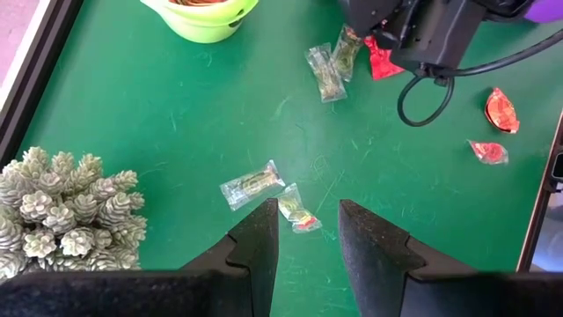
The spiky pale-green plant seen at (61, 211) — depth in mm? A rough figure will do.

219mm

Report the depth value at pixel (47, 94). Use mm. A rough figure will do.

336mm

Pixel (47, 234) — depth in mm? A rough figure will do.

216mm

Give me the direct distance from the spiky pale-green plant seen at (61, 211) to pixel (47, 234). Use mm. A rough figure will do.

19mm

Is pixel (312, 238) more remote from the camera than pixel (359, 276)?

yep

